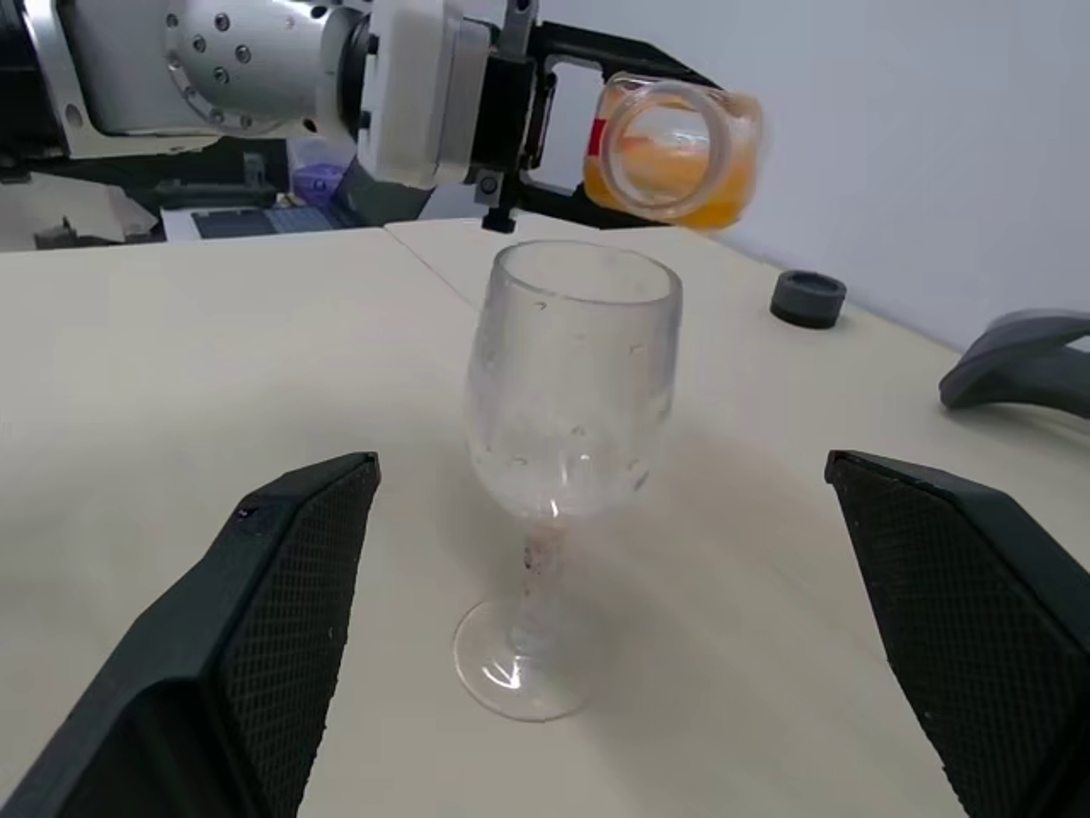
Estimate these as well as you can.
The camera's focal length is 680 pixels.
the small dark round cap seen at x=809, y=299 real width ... 6 centimetres.
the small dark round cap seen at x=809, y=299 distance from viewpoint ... 60 centimetres.
